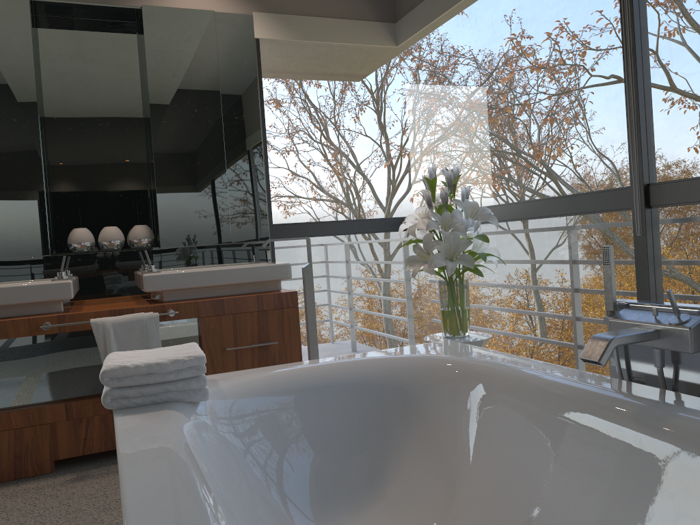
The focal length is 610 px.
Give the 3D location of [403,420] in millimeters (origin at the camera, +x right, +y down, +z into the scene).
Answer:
(188, 575, 2129)

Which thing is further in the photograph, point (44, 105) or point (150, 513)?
point (44, 105)

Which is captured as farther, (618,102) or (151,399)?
(618,102)

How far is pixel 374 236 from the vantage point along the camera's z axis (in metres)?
25.3

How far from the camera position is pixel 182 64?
11.1 feet

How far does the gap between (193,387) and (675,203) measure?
1775 millimetres

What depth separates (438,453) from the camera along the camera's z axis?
2.02 metres

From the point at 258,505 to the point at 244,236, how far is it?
1953 mm

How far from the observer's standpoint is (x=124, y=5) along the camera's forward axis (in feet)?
10.8

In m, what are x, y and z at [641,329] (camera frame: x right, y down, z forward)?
(0.76, 0.19, 1.58)

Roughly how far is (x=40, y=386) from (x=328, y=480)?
1.53 metres

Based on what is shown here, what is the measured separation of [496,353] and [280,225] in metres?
1.81

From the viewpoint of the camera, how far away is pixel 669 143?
374 centimetres

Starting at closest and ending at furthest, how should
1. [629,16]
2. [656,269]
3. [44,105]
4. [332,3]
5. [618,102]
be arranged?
[629,16], [44,105], [332,3], [618,102], [656,269]

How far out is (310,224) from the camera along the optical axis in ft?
12.2

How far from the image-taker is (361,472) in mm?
2059

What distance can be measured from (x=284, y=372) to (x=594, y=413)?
104cm

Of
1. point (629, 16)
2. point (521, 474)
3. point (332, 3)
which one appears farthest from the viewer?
point (332, 3)

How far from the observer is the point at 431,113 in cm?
2369

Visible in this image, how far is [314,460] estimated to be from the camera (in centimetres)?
204

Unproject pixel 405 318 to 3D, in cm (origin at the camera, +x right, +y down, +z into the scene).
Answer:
(82, 93, 905)

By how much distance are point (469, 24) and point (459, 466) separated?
15.6ft

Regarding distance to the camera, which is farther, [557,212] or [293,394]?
[557,212]
